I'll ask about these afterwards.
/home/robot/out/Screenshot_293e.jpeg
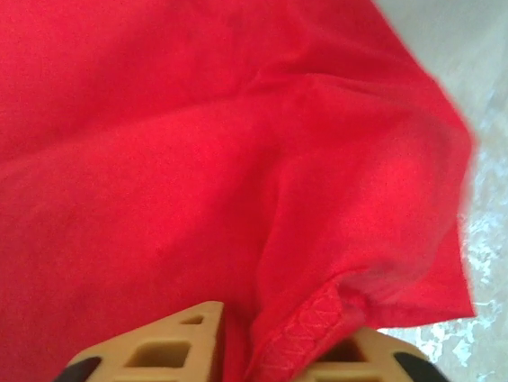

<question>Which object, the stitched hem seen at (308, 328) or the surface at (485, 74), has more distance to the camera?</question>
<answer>the surface at (485, 74)</answer>
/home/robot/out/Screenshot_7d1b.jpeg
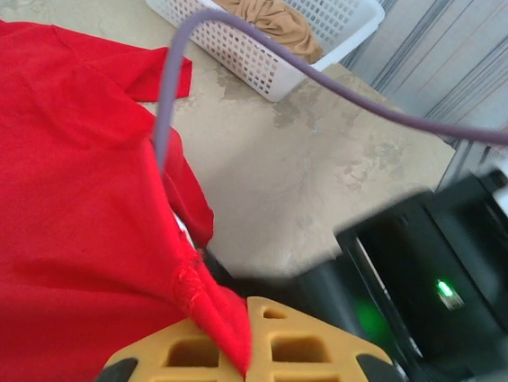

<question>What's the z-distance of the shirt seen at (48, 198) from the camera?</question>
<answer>35.6 cm</answer>
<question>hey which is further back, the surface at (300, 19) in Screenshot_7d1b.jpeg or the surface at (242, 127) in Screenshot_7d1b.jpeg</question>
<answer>the surface at (300, 19) in Screenshot_7d1b.jpeg</answer>
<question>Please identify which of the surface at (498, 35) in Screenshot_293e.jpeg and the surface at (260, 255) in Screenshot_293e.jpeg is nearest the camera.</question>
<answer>the surface at (260, 255) in Screenshot_293e.jpeg</answer>
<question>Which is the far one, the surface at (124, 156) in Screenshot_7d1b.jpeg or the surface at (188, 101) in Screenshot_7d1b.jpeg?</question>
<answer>the surface at (188, 101) in Screenshot_7d1b.jpeg</answer>
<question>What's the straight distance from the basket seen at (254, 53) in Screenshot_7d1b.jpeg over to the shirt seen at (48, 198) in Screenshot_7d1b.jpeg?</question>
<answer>30.4 cm</answer>
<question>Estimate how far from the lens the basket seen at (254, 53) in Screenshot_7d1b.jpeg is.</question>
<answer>45.8 cm</answer>
